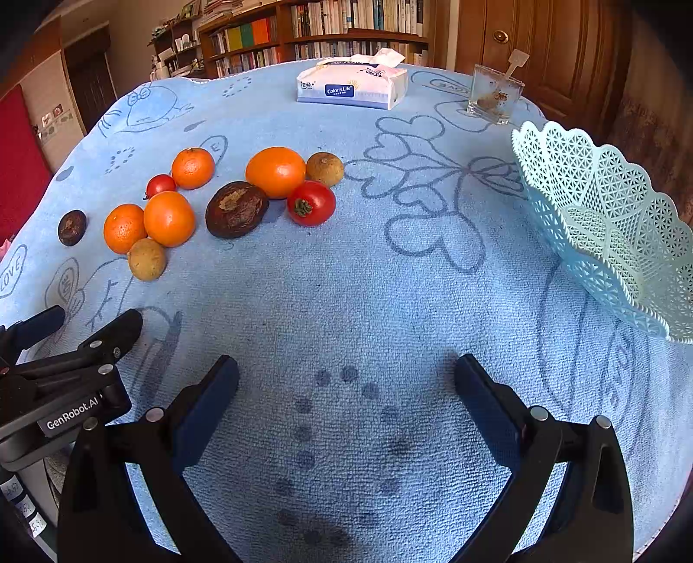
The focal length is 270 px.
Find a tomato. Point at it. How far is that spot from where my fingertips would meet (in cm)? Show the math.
Where the fingertips would meet: pixel (345, 357), depth ≈ 12.9 cm
Tomato: pixel (311, 204), depth ≈ 14.3 cm
Forward = object depth - fingertip depth = 14.3 - 12.9 = 1.4 cm
Right of the fingertips ≈ -1.9 cm
Down from the fingertips ≈ -8.1 cm
Total distance = sqrt(forward^2 + right^2 + down^2) = sqrt(1.4^2 + (-1.9)^2 + (-8.1)^2) = 8.4 cm
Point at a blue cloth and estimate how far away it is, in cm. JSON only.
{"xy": [347, 448], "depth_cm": 8.7}
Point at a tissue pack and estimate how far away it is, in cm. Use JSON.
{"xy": [364, 81], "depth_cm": 23.9}
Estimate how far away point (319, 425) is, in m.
0.09
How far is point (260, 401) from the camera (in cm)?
9.9
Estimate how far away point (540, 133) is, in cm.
15.4
